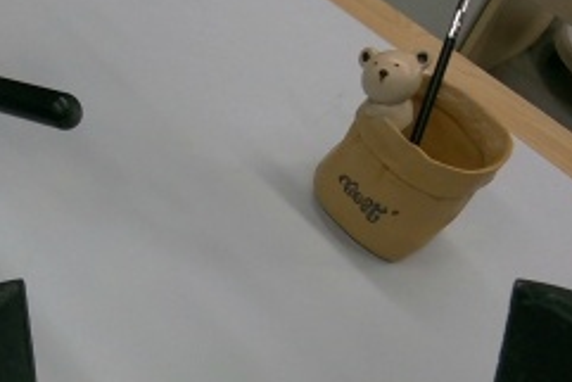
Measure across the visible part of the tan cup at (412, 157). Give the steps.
True size ≈ 9.8 cm
Edges: (345, 231), (469, 97)
Size in pixels = √((469 - 345)² + (231 - 97)²) = 183 px
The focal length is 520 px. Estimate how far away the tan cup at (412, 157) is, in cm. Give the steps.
Distance = focal length · true size / size in pixels = 520 · 9.8 / 183 = 27.8 cm
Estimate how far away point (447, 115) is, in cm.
28.9
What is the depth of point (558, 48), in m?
1.68
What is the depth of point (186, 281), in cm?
27.2
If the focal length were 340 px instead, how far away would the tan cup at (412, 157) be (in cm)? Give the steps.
Distance = focal length · true size / size in pixels = 340 · 9.8 / 183 = 18.2 cm
